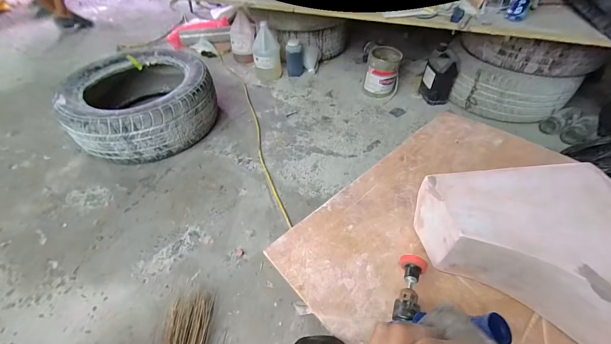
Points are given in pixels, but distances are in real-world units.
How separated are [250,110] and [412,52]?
116.9 cm

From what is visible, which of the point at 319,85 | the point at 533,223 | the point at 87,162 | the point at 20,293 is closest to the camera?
the point at 533,223

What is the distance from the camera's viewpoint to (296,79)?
1649 mm

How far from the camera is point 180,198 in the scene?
1.040m

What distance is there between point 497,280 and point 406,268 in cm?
16.5

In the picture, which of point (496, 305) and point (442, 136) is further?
point (442, 136)

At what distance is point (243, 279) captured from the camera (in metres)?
0.833

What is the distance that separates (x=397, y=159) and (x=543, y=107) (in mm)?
967

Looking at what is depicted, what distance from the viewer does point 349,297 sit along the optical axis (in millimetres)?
526

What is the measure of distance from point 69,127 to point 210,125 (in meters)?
0.526

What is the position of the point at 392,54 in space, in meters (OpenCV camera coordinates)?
(0.436, -0.590, 1.383)

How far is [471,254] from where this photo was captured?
0.491 metres

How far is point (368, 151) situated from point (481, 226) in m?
0.750

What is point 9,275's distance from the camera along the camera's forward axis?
0.848m

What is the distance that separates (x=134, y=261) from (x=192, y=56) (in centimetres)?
97.1

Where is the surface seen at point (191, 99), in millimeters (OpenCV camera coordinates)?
(-471, -300, 1140)

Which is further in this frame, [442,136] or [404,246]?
[442,136]

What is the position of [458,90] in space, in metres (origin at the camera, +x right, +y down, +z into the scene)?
(0.765, -0.406, 1.378)

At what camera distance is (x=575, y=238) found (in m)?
0.457

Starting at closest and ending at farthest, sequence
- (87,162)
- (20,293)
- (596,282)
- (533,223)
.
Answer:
(596,282), (533,223), (20,293), (87,162)

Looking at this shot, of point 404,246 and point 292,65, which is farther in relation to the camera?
point 292,65

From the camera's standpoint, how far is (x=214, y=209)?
101.1 cm

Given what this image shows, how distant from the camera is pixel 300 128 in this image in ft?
4.353
